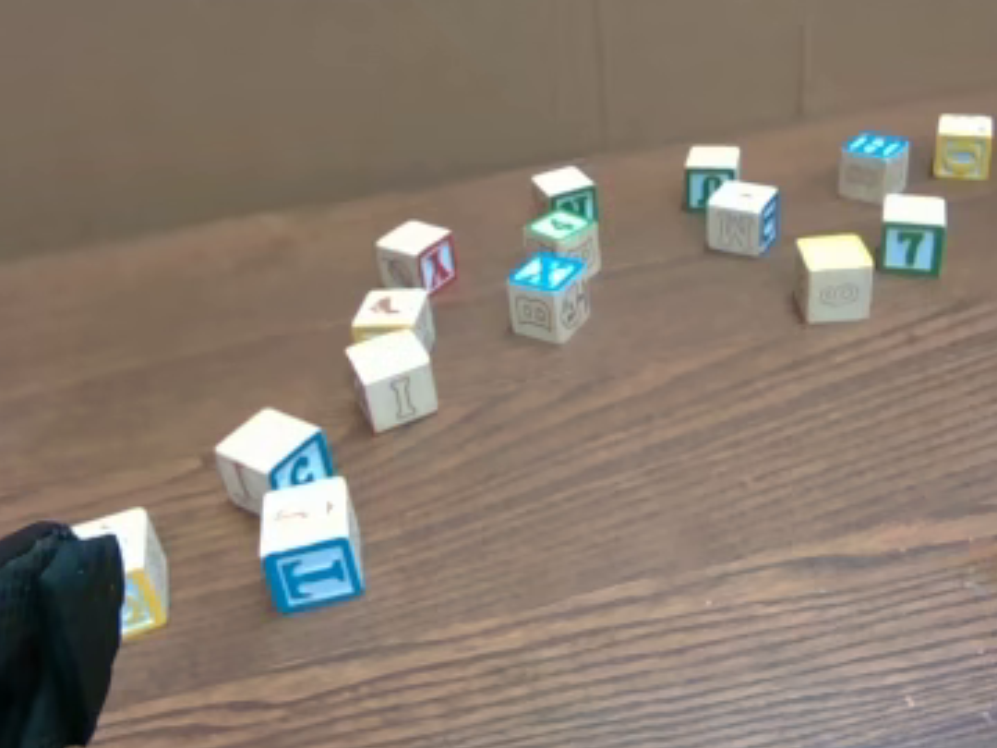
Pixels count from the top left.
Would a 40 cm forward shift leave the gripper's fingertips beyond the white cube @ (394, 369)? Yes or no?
yes
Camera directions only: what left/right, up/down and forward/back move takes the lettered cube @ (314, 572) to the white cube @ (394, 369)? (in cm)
2 right, 6 up, 8 forward
